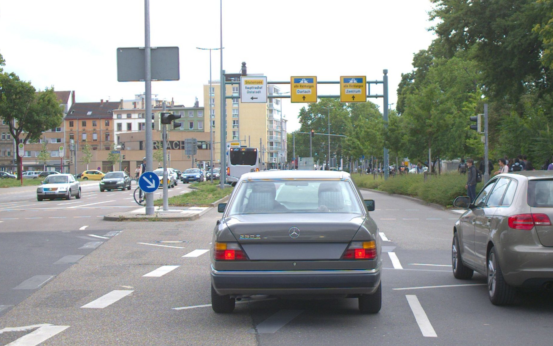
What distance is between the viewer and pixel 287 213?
10997 millimetres

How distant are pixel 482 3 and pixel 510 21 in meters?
2.41

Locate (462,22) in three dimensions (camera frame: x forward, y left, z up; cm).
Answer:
(5432, -988, 793)

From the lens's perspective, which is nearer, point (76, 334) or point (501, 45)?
point (76, 334)

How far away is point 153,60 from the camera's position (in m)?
28.7

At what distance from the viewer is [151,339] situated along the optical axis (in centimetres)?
871

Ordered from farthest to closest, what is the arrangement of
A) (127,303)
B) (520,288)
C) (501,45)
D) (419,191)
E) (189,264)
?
(501,45), (419,191), (189,264), (127,303), (520,288)

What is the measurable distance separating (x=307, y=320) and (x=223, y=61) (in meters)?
57.3

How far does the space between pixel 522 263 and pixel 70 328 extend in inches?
173

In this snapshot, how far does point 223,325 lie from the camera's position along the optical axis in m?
9.64

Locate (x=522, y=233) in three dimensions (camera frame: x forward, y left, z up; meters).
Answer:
(9.99, -2.41, -0.59)

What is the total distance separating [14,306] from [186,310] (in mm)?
1818

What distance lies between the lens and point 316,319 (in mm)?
9894

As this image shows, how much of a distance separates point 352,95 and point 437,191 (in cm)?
2837

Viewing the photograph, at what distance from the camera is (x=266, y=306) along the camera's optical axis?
9.13 m

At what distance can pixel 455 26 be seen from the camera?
56.4m

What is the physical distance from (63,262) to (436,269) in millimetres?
5554

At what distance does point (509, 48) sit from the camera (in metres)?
55.2

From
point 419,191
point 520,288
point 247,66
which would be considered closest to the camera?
point 520,288

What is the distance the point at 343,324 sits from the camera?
972cm

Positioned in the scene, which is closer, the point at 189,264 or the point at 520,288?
the point at 520,288

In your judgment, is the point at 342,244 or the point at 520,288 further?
the point at 520,288

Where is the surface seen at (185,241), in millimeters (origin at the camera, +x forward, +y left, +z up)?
(19456, 1728, -1303)
